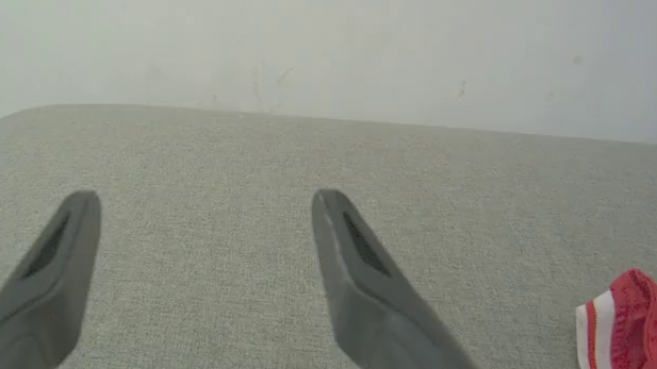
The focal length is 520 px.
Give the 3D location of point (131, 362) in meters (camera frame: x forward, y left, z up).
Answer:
(0.262, 0.100, -0.091)

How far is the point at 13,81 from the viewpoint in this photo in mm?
701

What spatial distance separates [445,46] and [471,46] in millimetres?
30

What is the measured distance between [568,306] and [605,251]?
0.068 m

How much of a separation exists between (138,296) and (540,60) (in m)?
0.579

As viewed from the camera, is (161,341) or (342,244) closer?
(342,244)

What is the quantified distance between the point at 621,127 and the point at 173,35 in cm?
58.9

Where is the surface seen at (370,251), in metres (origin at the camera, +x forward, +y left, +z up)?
(0.089, -0.006, -0.011)

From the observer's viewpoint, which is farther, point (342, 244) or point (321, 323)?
point (321, 323)

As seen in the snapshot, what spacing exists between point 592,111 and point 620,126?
0.042 meters

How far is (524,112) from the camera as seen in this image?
28.64 inches

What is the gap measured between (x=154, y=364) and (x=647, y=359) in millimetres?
221

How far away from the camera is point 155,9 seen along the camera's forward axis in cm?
64.3

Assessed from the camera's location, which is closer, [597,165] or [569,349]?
[569,349]

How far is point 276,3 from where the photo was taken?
643mm

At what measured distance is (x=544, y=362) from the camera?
290mm

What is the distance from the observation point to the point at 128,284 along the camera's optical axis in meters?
0.301

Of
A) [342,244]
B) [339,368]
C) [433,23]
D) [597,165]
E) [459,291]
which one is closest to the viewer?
[342,244]

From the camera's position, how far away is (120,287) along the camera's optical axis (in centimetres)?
29.9

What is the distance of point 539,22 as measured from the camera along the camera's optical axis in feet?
2.175

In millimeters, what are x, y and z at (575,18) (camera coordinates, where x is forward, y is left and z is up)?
(661, -286, 196)

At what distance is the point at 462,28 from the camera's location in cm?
66.6

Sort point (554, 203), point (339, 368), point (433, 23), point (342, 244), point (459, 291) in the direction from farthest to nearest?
point (433, 23) > point (554, 203) > point (459, 291) > point (339, 368) > point (342, 244)
